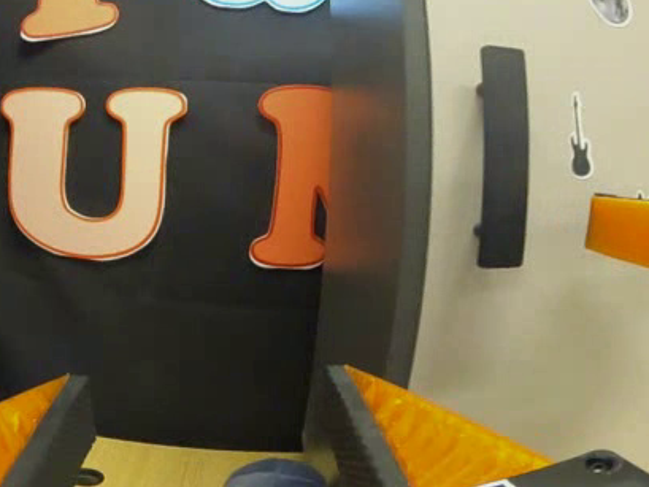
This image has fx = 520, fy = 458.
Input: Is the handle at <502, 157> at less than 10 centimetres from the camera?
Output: no
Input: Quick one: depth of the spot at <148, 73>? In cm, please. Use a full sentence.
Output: From the lens, the spot at <148, 73> is about 69.5 centimetres away.
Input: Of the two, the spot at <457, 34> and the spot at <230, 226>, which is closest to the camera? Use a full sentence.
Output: In the comparison between the spot at <457, 34> and the spot at <230, 226>, the closer to the camera is the spot at <457, 34>.
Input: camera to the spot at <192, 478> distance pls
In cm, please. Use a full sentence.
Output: From the viewpoint of this photo, the spot at <192, 478> is 69.3 centimetres away.
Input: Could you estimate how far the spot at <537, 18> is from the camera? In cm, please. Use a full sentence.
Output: The estimated depth of the spot at <537, 18> from the camera is 29.8 centimetres.
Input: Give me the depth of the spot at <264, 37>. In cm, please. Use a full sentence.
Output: From the viewpoint of this photo, the spot at <264, 37> is 71.3 centimetres away.
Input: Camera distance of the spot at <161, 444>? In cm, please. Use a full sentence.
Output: Seen from the camera, the spot at <161, 444> lies at a depth of 79.5 centimetres.
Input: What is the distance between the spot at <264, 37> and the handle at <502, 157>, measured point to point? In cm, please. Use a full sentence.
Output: The distance from the spot at <264, 37> to the handle at <502, 157> is 56.5 centimetres.
